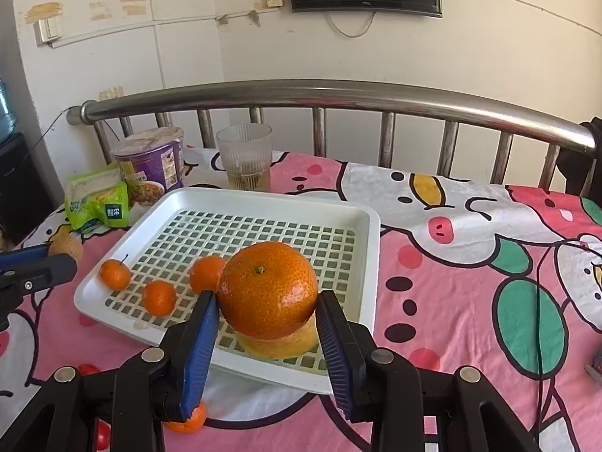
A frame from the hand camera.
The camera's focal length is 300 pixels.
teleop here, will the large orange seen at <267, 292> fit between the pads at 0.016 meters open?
No.
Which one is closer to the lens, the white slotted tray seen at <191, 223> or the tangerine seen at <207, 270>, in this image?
The tangerine.
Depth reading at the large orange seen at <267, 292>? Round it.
0.11 meters.
